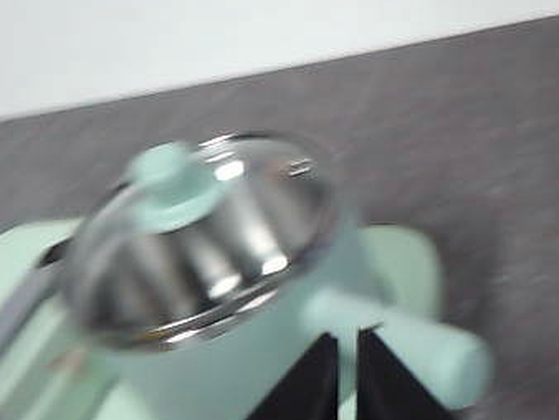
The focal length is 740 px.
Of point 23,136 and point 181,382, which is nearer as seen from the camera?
point 181,382

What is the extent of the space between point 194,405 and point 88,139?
1.972ft

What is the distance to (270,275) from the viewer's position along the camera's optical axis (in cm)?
34.2

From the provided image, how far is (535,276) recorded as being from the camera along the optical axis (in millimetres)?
470

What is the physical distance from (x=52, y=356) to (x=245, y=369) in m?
0.146

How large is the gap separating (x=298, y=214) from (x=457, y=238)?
189 millimetres

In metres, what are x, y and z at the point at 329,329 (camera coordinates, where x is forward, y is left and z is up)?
(0.342, -0.023, -0.055)

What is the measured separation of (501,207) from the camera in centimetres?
53.4

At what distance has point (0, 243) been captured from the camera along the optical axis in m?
0.584

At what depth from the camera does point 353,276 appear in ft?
1.207

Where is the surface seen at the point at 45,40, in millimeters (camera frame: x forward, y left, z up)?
(974, 296, 217)

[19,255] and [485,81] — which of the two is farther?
[485,81]

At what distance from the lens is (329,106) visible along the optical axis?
0.756m

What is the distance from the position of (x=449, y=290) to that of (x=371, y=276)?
118 millimetres

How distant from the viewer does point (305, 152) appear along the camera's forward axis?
40.4cm

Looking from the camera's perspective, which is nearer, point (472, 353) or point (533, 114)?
point (472, 353)

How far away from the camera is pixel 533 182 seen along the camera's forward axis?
542mm

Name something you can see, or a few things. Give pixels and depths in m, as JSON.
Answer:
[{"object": "steamer", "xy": [240, 362], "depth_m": 0.345}]
